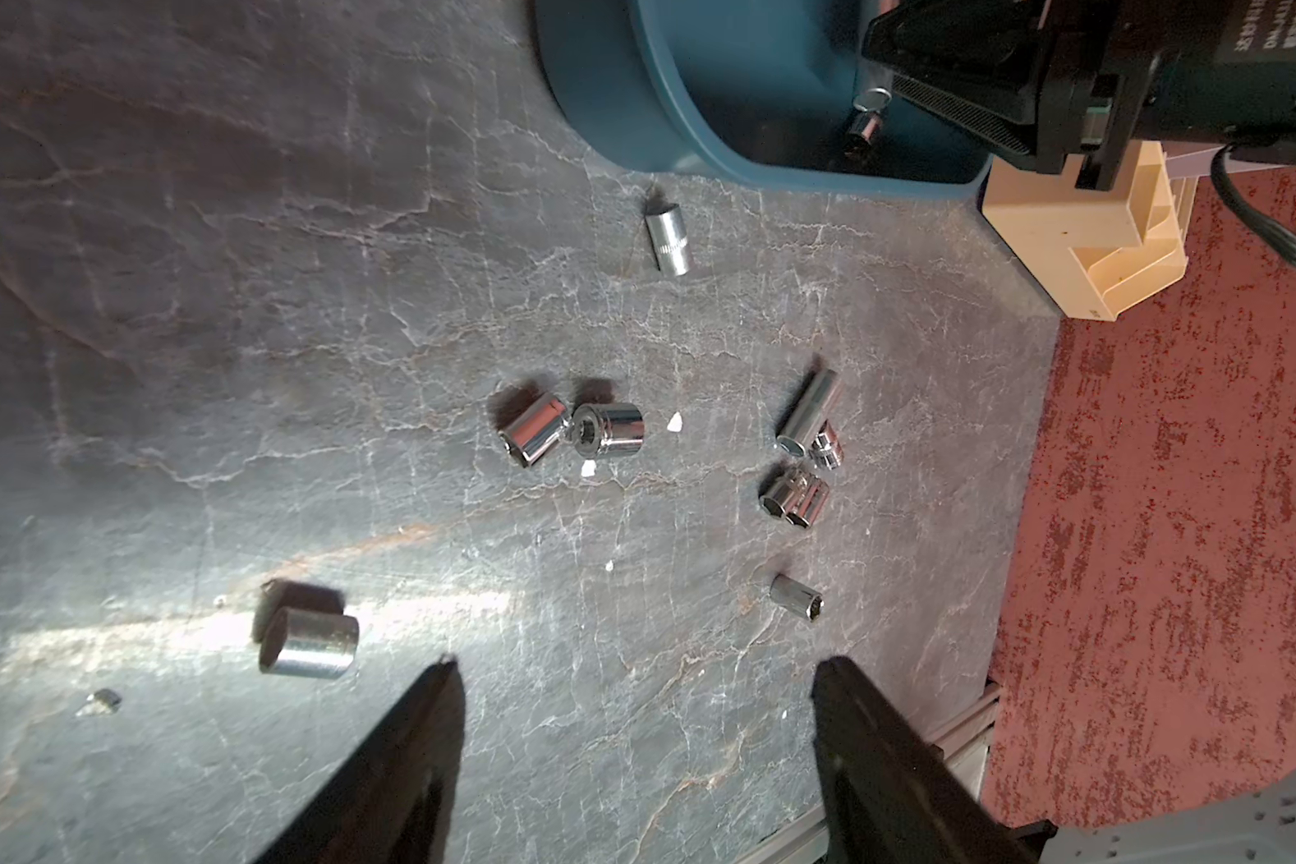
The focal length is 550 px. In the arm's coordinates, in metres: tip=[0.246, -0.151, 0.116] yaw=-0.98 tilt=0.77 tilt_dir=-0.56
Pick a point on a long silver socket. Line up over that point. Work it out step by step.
Long silver socket: pixel (308, 641)
Where the gripper would land: (412, 499)
Error right in the picture ≈ -0.034 m
Error up in the picture ≈ -0.024 m
Picture right, in the arm's axes = (cos(yaw), sin(yaw)) = (cos(-0.98), sin(-0.98)) = (0.557, -0.830)
Picture up, in the arm's axes = (-sin(yaw), cos(yaw)) = (0.830, 0.557)
Move = error right * picture right + error up * picture up = -0.034 * (0.557, -0.830) + (-0.024) * (0.830, 0.557) = (-0.039, 0.015) m
New position = tip + move = (0.246, -0.151) + (-0.039, 0.015) = (0.207, -0.136) m
Length of the move = sqrt((-0.039)^2 + 0.015^2) = 0.042 m
Lined up to begin with (within 0.02 m)? 0.042 >= 0.02, so no
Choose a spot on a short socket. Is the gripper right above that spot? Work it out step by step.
Short socket: pixel (538, 429)
Where the gripper would land: (412, 499)
Error right in the picture ≈ 0.037 m
Error up in the picture ≈ 0.017 m
Picture right, in the arm's axes = (cos(yaw), sin(yaw)) = (cos(-0.98), sin(-0.98)) = (0.557, -0.830)
Picture up, in the arm's axes = (-sin(yaw), cos(yaw)) = (0.830, 0.557)
Move = error right * picture right + error up * picture up = 0.037 * (0.557, -0.830) + 0.017 * (0.830, 0.557) = (0.035, -0.021) m
New position = tip + move = (0.246, -0.151) + (0.035, -0.021) = (0.281, -0.172) m
Length of the move = sqrt(0.035^2 + (-0.021)^2) = 0.041 m
Lined up (within 0.02 m)? 0.041 >= 0.02, so no
